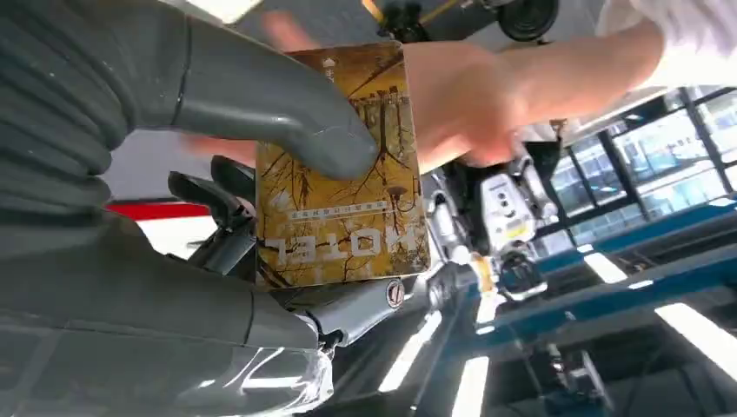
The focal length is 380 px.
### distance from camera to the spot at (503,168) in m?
~1.93 meters

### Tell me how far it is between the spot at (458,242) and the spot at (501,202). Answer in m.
~0.29 meters

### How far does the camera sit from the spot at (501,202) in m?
~1.85 meters

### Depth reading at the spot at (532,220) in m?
~1.87 meters

